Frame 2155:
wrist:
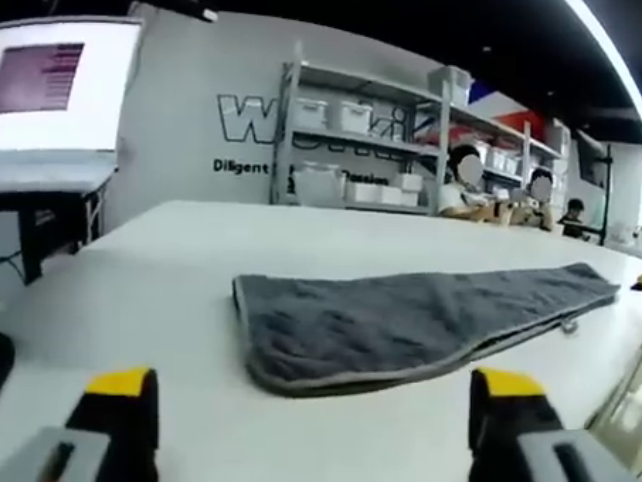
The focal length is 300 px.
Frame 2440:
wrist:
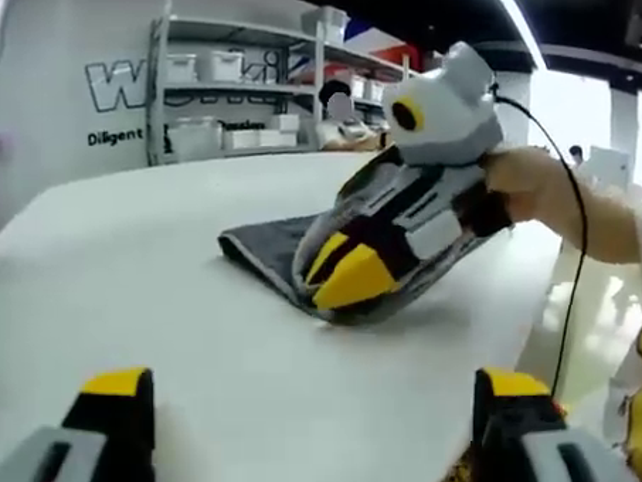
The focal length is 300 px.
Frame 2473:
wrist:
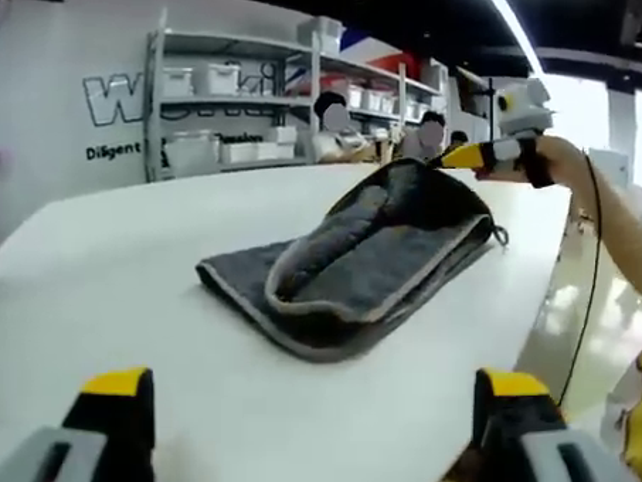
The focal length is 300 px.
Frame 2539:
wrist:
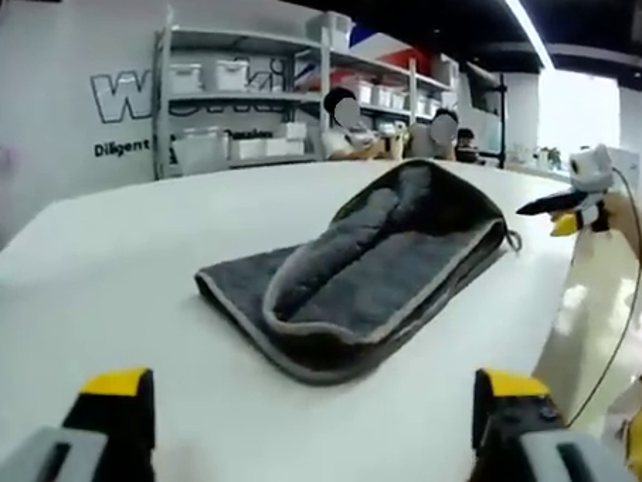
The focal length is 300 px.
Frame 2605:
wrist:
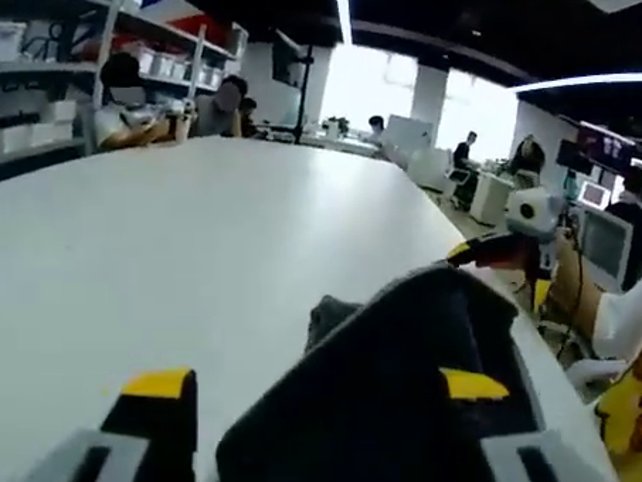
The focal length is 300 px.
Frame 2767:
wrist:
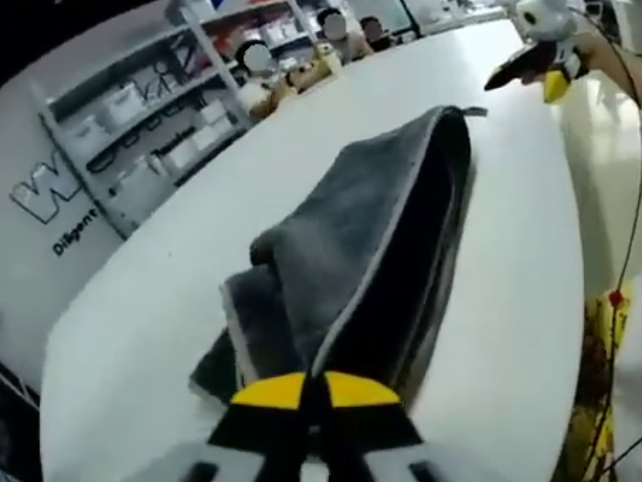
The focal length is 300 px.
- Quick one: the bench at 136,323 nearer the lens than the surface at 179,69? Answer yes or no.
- yes
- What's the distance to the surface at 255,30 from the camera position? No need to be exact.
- 2575 mm
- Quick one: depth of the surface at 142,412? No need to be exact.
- 238 mm
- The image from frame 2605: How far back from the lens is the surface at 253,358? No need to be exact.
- 213 mm
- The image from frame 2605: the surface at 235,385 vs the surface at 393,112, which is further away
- the surface at 393,112
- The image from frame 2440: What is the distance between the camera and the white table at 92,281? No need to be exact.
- 214 mm
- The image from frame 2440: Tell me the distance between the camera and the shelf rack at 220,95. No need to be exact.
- 2582 mm
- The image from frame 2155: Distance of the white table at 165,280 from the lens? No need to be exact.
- 329 mm
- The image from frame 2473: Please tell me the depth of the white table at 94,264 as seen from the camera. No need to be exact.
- 303 mm
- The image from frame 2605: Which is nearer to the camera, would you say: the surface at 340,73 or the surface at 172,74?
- the surface at 172,74
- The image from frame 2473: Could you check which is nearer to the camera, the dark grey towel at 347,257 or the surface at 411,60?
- the dark grey towel at 347,257
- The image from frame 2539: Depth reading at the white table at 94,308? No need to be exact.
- 220 mm
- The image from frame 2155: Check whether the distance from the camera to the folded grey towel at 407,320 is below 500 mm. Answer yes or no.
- yes
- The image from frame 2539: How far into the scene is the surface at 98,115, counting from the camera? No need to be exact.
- 1851 mm
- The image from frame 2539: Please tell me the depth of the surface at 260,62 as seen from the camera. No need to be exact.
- 2699 mm
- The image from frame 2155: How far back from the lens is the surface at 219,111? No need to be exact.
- 2470 mm
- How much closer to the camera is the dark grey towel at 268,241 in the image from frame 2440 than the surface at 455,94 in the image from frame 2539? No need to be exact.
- 4406 mm
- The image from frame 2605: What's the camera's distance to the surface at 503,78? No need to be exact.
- 4568 mm
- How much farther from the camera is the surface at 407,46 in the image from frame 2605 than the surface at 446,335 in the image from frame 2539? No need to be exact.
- 4578 mm
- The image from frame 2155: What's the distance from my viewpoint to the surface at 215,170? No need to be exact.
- 2610 mm
